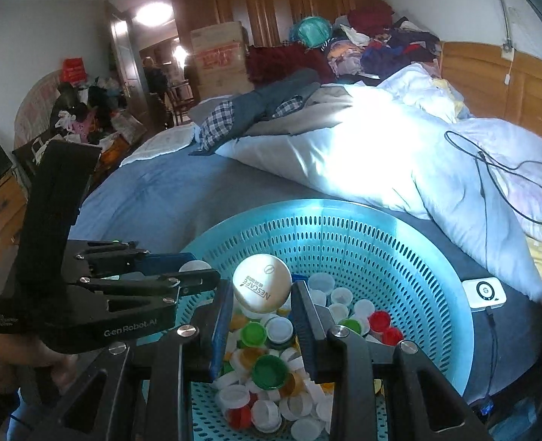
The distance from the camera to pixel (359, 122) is 69.4 centimetres.
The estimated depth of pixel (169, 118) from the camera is 298.2 centimetres.
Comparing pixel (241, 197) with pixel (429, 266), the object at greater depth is pixel (241, 197).
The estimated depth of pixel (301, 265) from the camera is 36.5 centimetres.
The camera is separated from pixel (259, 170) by 69.6 centimetres.
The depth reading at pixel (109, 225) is 55.9 centimetres.
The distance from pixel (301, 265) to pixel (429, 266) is 19.7 centimetres.
